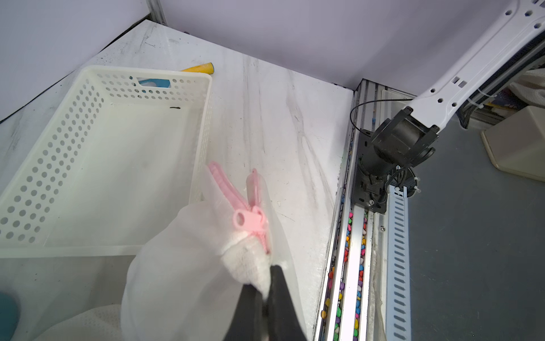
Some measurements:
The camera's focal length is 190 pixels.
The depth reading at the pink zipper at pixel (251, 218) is 8.9 centimeters.
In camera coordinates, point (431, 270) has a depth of 35.7 centimeters.
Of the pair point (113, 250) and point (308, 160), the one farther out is point (308, 160).
